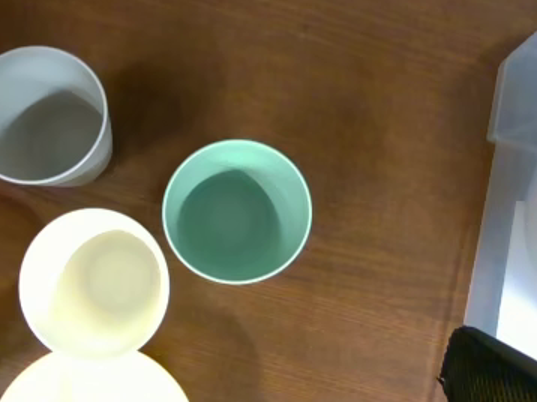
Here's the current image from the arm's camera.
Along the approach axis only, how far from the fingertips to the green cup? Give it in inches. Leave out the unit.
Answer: 8.9
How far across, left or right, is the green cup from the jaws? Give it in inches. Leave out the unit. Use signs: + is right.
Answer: 0.6
